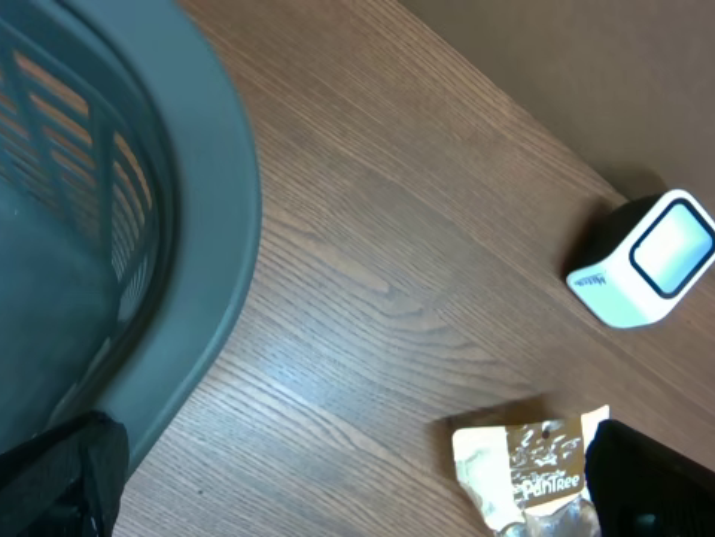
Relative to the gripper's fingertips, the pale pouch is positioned 14.0 cm to the right, 24.7 cm down and 21.9 cm forward.
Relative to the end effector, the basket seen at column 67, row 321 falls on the left.
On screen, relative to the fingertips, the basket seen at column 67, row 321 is higher.
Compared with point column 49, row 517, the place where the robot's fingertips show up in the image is higher.
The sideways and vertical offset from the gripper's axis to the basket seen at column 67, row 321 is 18.8 cm to the left and 9.9 cm down.
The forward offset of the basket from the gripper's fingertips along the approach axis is 20.0 cm.
